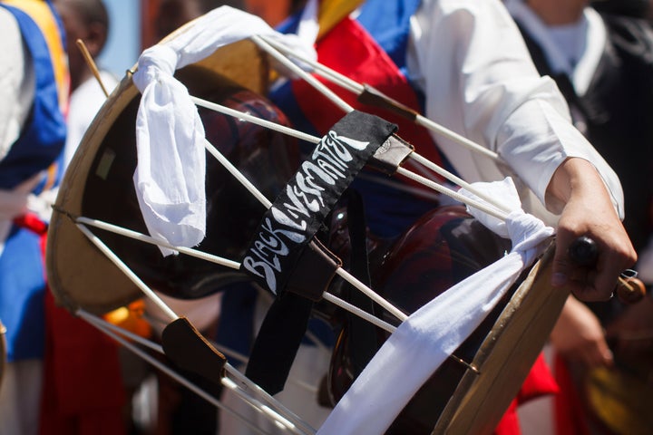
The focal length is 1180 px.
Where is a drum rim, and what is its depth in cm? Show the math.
Position in the image: (83, 163)
Edges: (51, 288), (238, 41)
Span in pixels = sqrt((238 - 51)^2 + (288 - 41)^2) = 310 px
True span: about 35.5 cm
Depth = focal length * true span / span in pixels = 1180 * 35.5 / 310 = 135.1 cm
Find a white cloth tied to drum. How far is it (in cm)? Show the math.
Position in the image: (182, 124)
Edges: (160, 249), (213, 10)
Span in pixels = sqrt((213 - 160)^2 + (249 - 10)^2) = 245 px
True span: about 24.6 cm
Depth = focal length * true span / span in pixels = 1180 * 24.6 / 245 = 118.5 cm
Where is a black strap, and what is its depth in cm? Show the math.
Position in the image: (297, 234)
Edges: (251, 378), (352, 111)
Span in pixels = sqrt((352 - 251)^2 + (378 - 111)^2) = 285 px
True span: about 28.6 cm
Depth = focal length * true span / span in pixels = 1180 * 28.6 / 285 = 118.4 cm
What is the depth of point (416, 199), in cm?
143.8
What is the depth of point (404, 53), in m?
1.436
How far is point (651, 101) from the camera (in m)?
1.905
